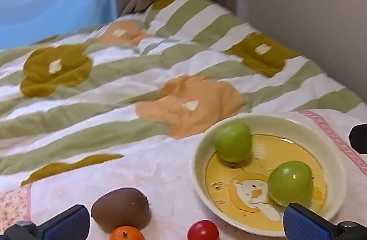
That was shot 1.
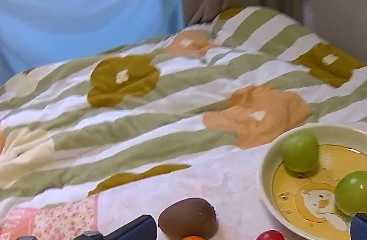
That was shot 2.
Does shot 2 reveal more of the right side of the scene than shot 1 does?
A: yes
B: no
B
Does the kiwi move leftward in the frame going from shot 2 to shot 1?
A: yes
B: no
A
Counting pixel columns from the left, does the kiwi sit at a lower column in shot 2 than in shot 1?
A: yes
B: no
B
